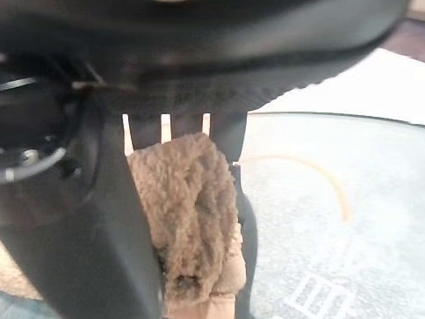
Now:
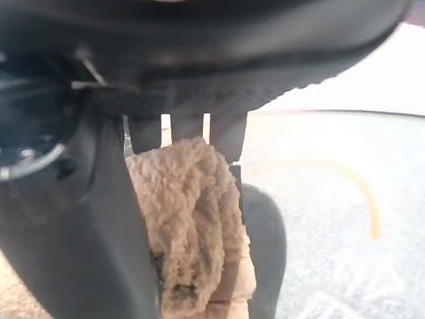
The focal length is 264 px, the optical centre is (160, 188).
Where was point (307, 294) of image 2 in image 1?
[296, 274]
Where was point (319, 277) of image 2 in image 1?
[304, 258]
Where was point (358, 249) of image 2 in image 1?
[333, 230]
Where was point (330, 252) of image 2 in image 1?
[310, 235]
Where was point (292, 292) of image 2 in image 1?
[283, 273]
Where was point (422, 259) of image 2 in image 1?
[387, 235]
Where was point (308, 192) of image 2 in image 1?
[282, 183]
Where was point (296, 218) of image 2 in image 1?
[275, 207]
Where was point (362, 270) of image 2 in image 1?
[339, 248]
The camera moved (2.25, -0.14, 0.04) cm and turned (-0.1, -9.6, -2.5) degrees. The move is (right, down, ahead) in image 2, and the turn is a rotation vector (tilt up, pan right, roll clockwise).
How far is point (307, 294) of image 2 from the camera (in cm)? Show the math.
In image 1: (296, 274)
Lens distortion: small
Without the rotation = (296, 274) rotated by (0.1, 9.6, 2.5) degrees = (353, 290)
Disparity in x = 353 - 307 = 46 px
Pixels from centre = 353 - 160 = 193 px
Depth = (focal length · move right - pixels from centre · move ahead) / disparity = (264 · 2.25 - 193 · 0.04) / 46 = (594 - 7.72) / 46 = 586.28 / 46 = 12.7 cm
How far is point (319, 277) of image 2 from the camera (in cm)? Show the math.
In image 1: (304, 258)
Lens distortion: small
Without the rotation = (304, 258) rotated by (0.1, 9.6, 2.5) degrees = (364, 274)
Disparity in x = 364 - 319 = 45 px
Pixels from centre = 364 - 160 = 204 px
Depth = (focal length · move right - pixels from centre · move ahead) / disparity = (264 · 2.25 - 204 · 0.04) / 45 = (594 - 8.16) / 45 = 585.84 / 45 = 13.0 cm
